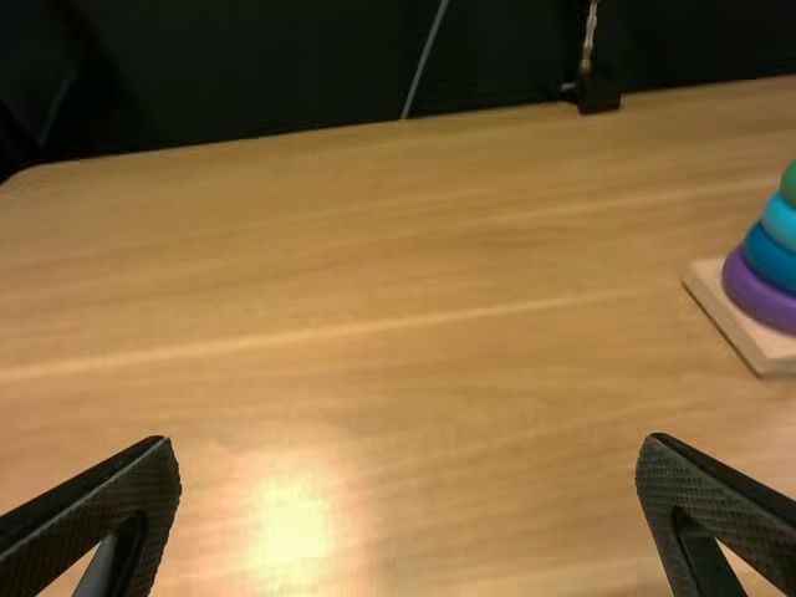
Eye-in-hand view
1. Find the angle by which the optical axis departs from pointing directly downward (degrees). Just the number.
50
